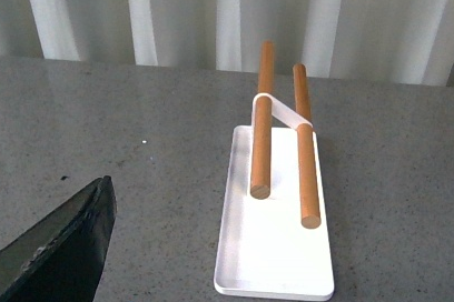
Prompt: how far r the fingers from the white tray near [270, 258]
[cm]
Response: About 33.8 cm.

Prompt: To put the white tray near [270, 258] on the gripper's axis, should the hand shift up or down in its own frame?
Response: Down.

